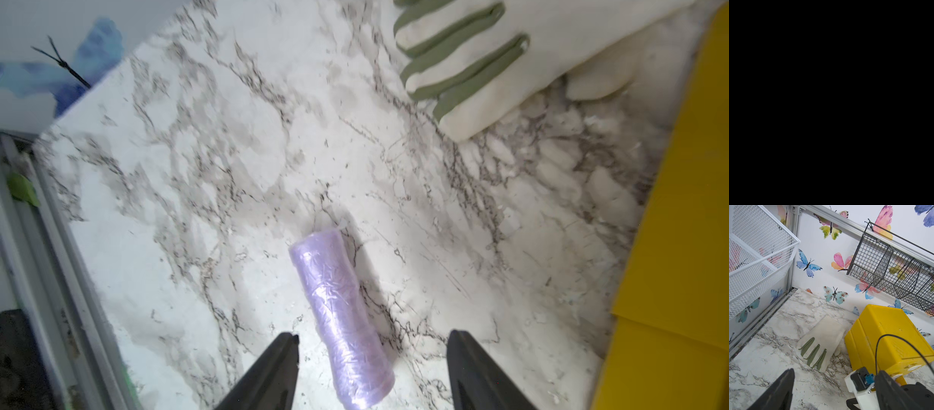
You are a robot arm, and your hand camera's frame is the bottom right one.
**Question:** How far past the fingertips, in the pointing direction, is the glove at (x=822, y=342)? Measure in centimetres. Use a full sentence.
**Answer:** The approach-axis offset between the TCP and the glove at (x=822, y=342) is 32.4cm.

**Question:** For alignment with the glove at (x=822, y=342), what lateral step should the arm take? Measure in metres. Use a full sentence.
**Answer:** In the left-right direction, the glove at (x=822, y=342) is displaced from the claw by 0.047m to the left.

